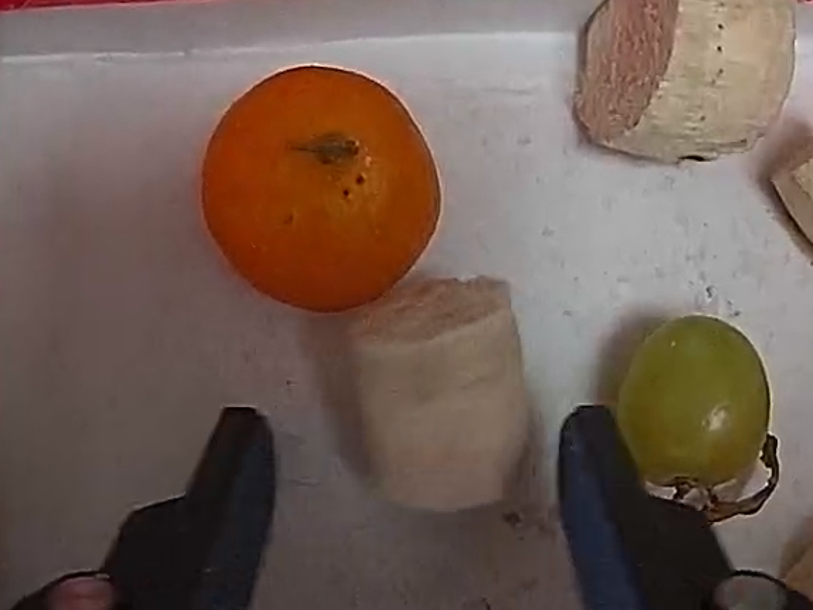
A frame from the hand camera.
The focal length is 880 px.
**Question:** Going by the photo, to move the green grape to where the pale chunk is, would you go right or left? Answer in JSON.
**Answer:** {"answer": "left"}

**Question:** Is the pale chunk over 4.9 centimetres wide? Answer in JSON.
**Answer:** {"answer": false}

